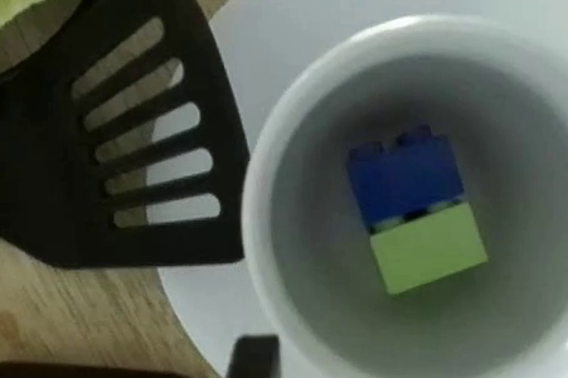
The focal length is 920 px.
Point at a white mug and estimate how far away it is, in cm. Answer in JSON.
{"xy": [470, 354], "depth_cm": 24.2}
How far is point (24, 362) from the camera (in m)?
0.311
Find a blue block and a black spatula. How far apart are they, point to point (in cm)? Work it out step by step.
Blue block: at (403, 178), depth ≈ 28.4 cm
Black spatula: at (44, 187), depth ≈ 30.0 cm
Offset in the image plane ≈ 11.6 cm
Depth offset = 30.0 - 28.4 = 1.6 cm
Total distance = √(offset in the image plane² + depth offset²) = √(11.6² + 1.6²) = 11.7 cm
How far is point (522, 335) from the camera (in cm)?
23.6
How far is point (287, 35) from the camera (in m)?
0.299
